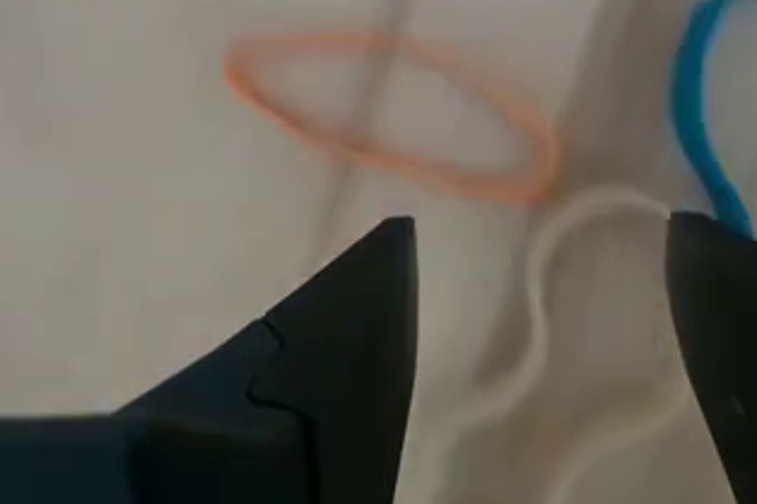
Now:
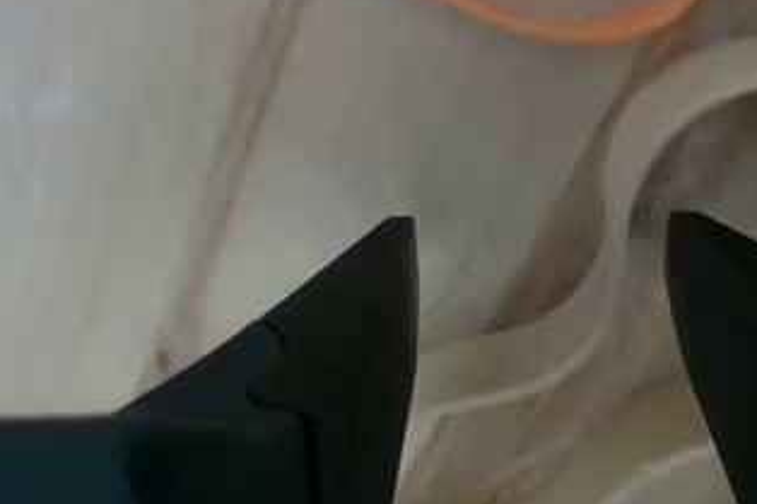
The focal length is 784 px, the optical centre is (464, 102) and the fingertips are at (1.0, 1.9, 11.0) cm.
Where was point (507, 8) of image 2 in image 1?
[456, 178]
